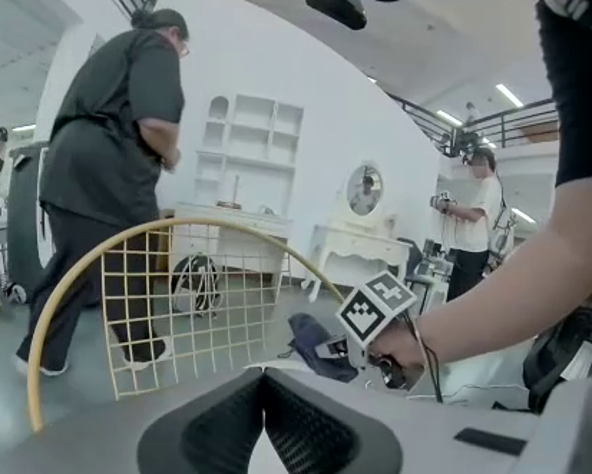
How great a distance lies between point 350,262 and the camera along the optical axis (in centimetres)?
260.7

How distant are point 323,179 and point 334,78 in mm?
1212

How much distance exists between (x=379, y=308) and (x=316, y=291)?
1943mm

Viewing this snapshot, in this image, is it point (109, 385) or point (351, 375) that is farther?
point (109, 385)

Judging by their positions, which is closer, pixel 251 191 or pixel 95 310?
pixel 95 310

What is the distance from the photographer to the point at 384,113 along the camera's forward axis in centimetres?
241.7

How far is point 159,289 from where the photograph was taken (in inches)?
60.64

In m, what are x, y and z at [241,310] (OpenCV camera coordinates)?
(-0.413, 0.565, 1.570)

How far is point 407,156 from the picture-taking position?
2.552m

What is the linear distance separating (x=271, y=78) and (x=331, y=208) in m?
1.566

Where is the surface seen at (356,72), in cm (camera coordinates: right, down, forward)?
(75.8, -194.7, 228.4)

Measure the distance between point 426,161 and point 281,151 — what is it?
1870mm

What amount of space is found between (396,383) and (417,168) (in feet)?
9.605

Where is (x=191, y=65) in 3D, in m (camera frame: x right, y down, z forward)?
(-1.057, -1.929, 1.898)

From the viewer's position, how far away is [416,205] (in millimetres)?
2662

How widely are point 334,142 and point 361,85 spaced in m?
0.841

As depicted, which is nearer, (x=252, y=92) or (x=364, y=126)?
(x=252, y=92)

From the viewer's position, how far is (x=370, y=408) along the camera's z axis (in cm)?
7.9

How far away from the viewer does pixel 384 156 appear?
2.477m

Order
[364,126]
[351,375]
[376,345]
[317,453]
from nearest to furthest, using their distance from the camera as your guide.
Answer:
[317,453], [376,345], [351,375], [364,126]

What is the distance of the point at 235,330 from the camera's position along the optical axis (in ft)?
4.273

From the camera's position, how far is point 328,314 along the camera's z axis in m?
1.922

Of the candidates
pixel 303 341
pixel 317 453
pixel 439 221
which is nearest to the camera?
pixel 317 453
